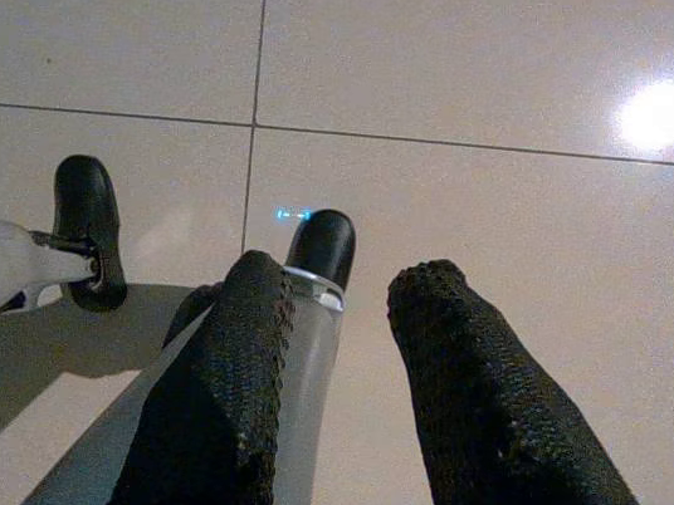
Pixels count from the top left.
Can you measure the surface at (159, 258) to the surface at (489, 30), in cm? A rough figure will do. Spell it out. Forty-eight centimetres
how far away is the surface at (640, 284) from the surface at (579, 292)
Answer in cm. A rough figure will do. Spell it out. Seven centimetres
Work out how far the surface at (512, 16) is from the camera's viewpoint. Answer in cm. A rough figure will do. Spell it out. Fifty-eight centimetres
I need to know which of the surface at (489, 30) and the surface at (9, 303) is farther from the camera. The surface at (489, 30)
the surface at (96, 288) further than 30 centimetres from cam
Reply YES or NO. YES
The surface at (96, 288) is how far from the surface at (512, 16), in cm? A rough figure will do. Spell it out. Fifty-seven centimetres
